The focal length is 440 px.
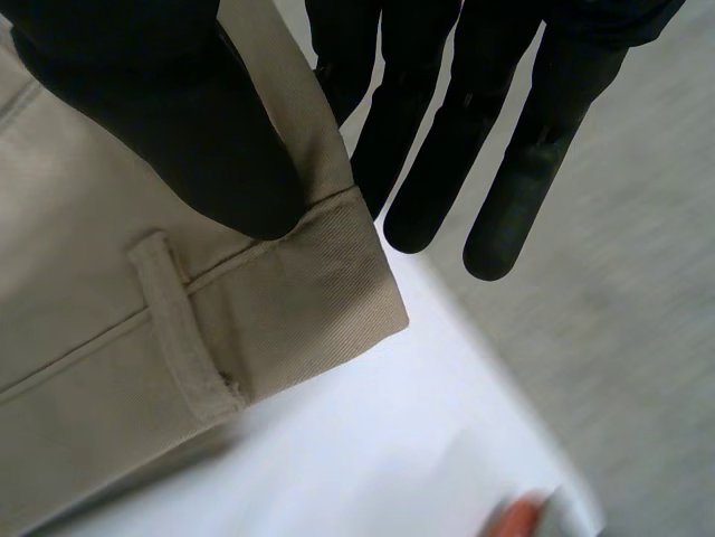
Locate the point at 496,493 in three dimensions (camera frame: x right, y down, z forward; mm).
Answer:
(143, 229, 437)

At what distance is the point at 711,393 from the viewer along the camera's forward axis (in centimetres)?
50.9

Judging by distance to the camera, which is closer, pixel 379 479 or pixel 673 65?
pixel 379 479

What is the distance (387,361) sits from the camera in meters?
0.436

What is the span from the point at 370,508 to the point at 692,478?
47.3 cm

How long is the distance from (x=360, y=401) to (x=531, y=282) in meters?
0.315

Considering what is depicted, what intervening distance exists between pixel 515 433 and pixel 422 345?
16.7 cm

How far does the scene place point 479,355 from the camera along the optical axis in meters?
0.594

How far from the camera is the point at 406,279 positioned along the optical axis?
22.49 inches

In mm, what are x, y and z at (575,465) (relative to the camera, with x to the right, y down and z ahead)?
(310, 280, 608)

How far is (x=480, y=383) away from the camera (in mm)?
545

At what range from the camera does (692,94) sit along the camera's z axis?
0.455 metres

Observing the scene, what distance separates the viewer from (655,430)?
0.546m

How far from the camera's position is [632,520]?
0.593m

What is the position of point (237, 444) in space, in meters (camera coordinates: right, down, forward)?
(-0.074, 0.114, 0.279)

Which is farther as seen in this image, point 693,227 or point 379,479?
point 693,227

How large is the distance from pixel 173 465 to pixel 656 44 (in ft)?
1.923

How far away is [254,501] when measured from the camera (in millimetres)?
266

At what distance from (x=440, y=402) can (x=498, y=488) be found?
10.3 centimetres

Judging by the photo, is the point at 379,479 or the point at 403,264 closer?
the point at 379,479

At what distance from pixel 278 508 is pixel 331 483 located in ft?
0.156
